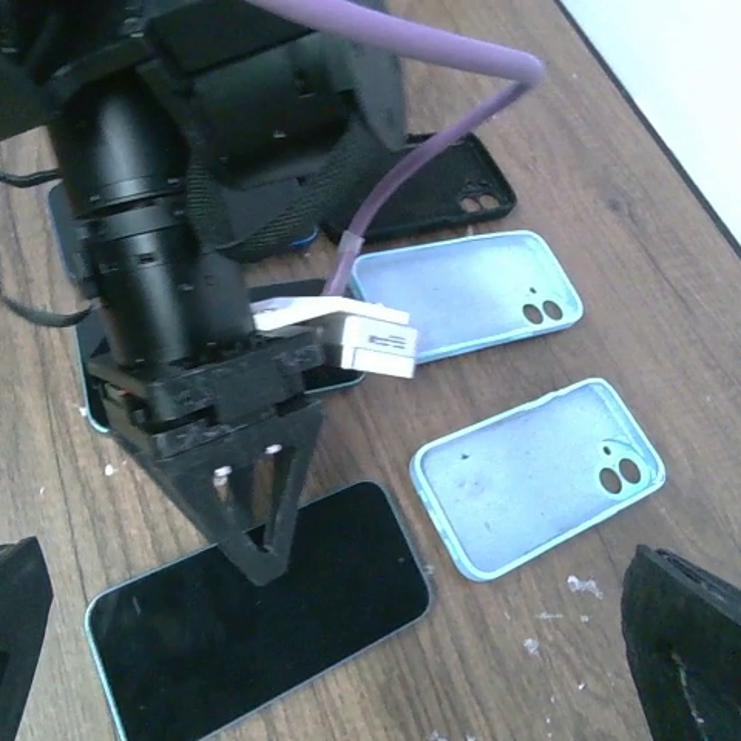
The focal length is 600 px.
<question>Is the empty black case at pixel (443, 184) inside 0.16 m of the manipulator's finger tips?
A: Yes
B: No</question>
<answer>B</answer>
<question>The thin teal case at pixel (304, 625): left or right of the hand?
A: right
B: left</question>
<answer>B</answer>
<question>Is the gripper going to be short of the thin teal case at pixel (304, 625) even after moving 0.053 m in the direction it points?
A: Yes
B: No</question>
<answer>A</answer>
